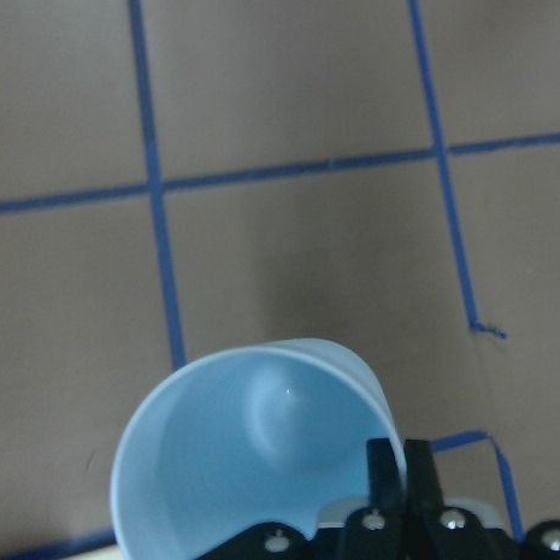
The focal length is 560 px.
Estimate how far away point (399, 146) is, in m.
0.488
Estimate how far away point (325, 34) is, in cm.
48.9
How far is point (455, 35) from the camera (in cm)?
51.6
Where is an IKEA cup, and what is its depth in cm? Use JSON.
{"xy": [252, 436], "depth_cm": 21.1}
